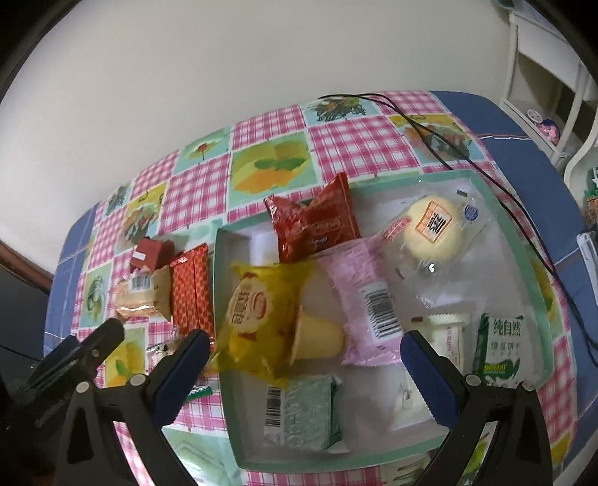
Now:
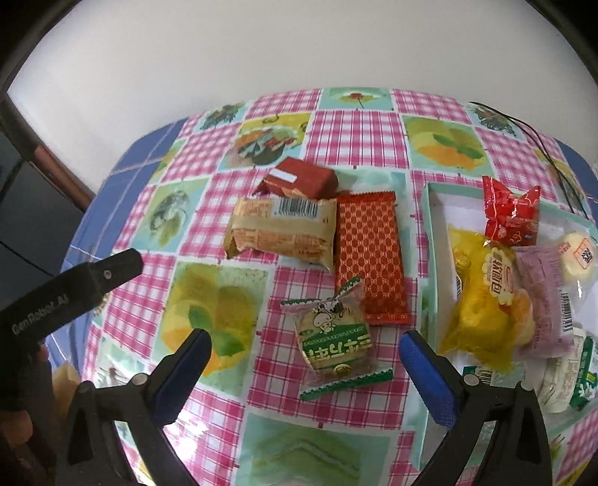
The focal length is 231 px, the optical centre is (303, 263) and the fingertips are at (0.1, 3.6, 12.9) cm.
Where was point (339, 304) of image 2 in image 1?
[165, 345]
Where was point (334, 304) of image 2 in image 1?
[163, 345]
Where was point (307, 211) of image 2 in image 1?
[144, 284]
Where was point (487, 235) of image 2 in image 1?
[280, 254]
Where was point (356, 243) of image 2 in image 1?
[180, 296]
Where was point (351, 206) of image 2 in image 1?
[177, 267]
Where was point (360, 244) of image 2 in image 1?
[183, 296]
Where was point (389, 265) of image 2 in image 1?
[199, 308]
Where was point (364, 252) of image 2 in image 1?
[185, 302]
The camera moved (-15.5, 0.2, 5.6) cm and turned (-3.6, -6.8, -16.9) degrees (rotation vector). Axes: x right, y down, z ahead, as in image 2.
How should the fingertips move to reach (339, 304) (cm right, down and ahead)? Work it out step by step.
In image 1: (165, 345)
Lens distortion: too large to triangulate
Depth ≈ 15.3 cm
Right of the camera = (x - centre x) · depth / focal length = (339 - 303) · 15.3 / 231 = 2.4 cm
Down from the camera = (y - centre y) · depth / focal length = (304 - 263) · 15.3 / 231 = 2.7 cm
Offset = (right, down, depth) - fingertips = (2.4, 2.7, 15.3) - (0.1, 3.6, 12.9) = (2.3, -0.9, 2.4) cm
Between the fingers? no
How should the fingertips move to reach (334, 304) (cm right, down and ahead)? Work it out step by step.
In image 1: (163, 345)
Lens distortion: too large to triangulate
Depth ≈ 15.4 cm
Right of the camera = (x - centre x) · depth / focal length = (334 - 303) · 15.4 / 231 = 2.1 cm
Down from the camera = (y - centre y) · depth / focal length = (304 - 263) · 15.4 / 231 = 2.7 cm
Offset = (right, down, depth) - fingertips = (2.1, 2.7, 15.4) - (0.1, 3.6, 12.9) = (2.0, -0.9, 2.5) cm
Between the fingers? no
